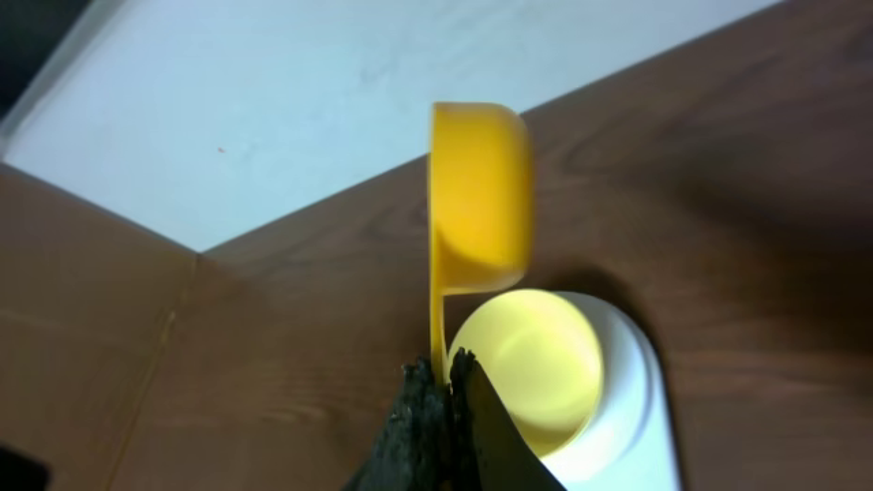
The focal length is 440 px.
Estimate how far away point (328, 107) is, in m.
0.562
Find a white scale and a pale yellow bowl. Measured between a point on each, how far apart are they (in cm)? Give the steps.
White scale: pixel (619, 457), depth ≈ 29.7 cm
Pale yellow bowl: pixel (528, 336), depth ≈ 35.4 cm
Offset in the image plane ≈ 8.6 cm
Depth offset = 35.4 − 29.7 = 5.7 cm
Distance = √(offset in the image plane² + depth offset²) = √(8.6² + 5.7²) = 10.3 cm
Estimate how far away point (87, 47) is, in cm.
51.7
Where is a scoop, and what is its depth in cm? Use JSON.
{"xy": [480, 164], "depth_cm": 10.6}
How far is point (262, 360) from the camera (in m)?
0.625
